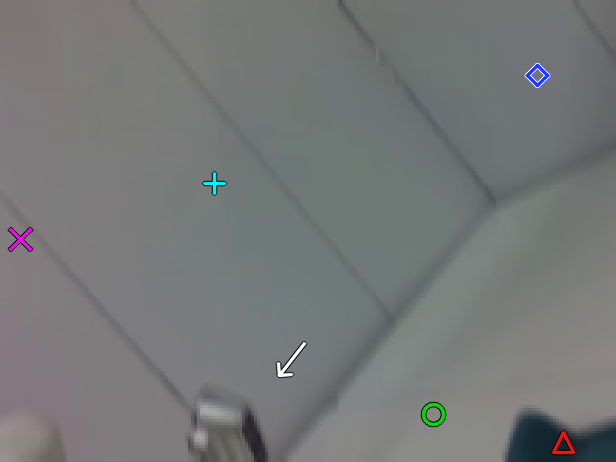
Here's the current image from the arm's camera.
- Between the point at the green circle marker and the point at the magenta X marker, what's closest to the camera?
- The point at the green circle marker.
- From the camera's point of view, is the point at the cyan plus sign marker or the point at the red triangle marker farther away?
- The point at the cyan plus sign marker.
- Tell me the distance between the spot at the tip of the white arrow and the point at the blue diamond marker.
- Roughly 71.5 centimeters.
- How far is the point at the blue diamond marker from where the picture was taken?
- Roughly 107.6 centimeters.
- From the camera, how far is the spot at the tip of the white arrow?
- Roughly 101.2 centimeters.
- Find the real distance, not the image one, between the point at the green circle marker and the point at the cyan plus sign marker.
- Roughly 55.3 centimeters.
